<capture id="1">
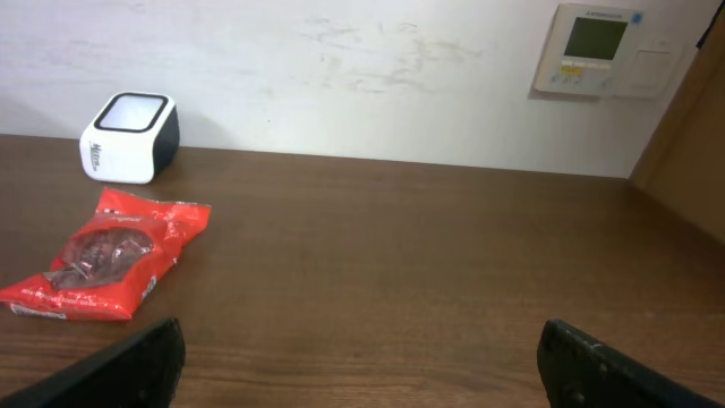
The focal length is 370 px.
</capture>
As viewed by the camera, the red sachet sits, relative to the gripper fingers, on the left.
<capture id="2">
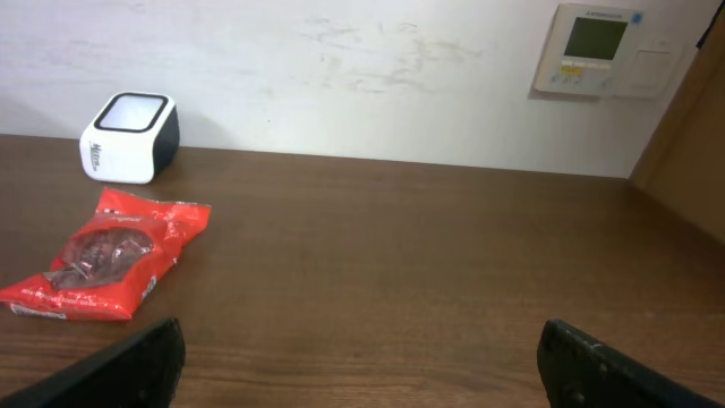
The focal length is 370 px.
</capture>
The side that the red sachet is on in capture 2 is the left.
